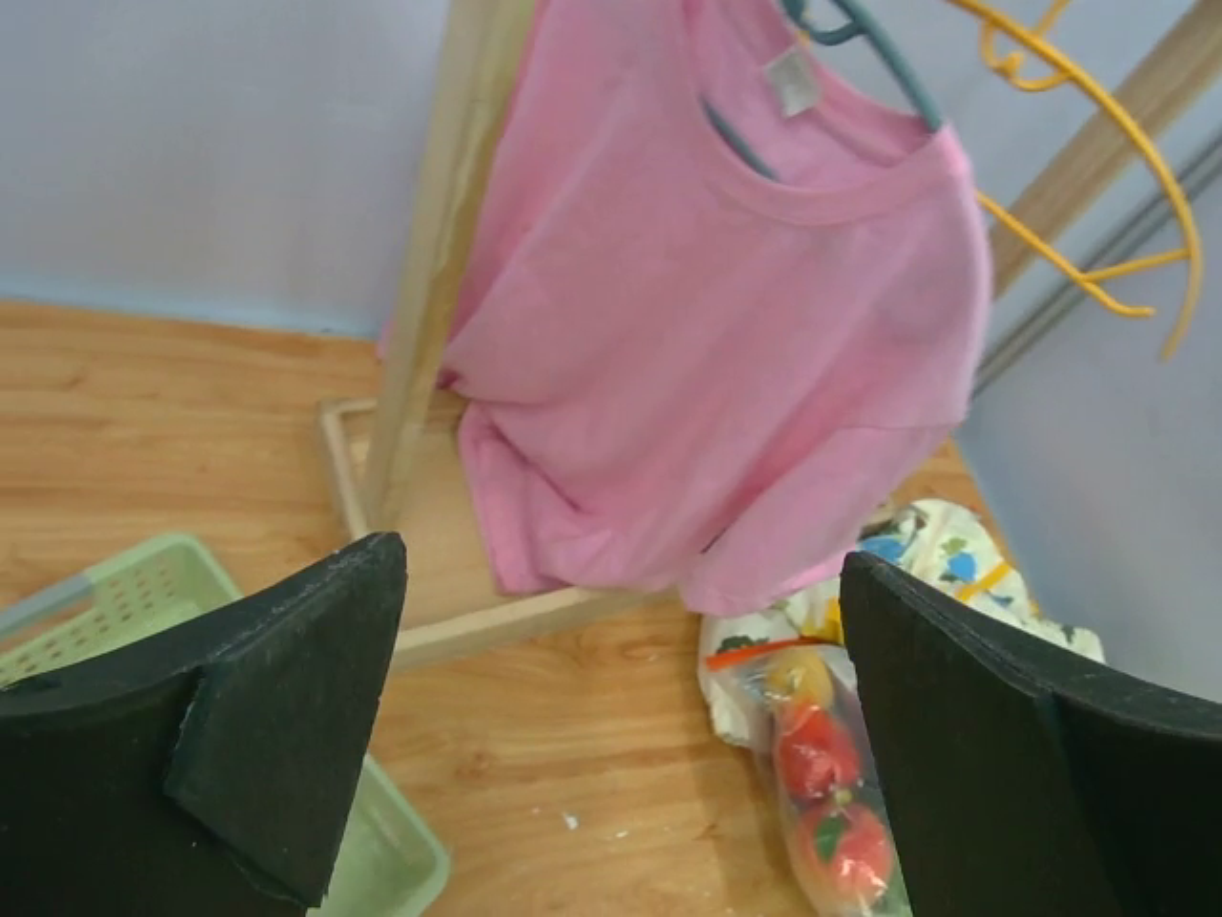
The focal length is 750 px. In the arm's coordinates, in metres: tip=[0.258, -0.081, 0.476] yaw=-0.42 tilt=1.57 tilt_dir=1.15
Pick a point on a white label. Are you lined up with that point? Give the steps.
White label: at (791, 75)
Where the gripper would land if lowered vertically: (380, 913)
Error right in the picture ≈ 0.093 m
Error up in the picture ≈ 0.329 m
Picture right, in the arm's axes = (cos(yaw), sin(yaw)) = (cos(-0.42), sin(-0.42)) = (0.913, -0.408)
Picture up, in the arm's axes = (-sin(yaw), cos(yaw)) = (0.408, 0.913)
Move = error right * picture right + error up * picture up = 0.093 * (0.913, -0.408) + 0.329 * (0.408, 0.913) = (0.219, 0.262) m
New position = tip + move = (0.258, -0.081) + (0.219, 0.262) = (0.477, 0.181) m
Distance to move = sqrt(0.219^2 + 0.262^2) = 0.341 m
Lined up (within 0.02 m)? 0.341 >= 0.02, so no
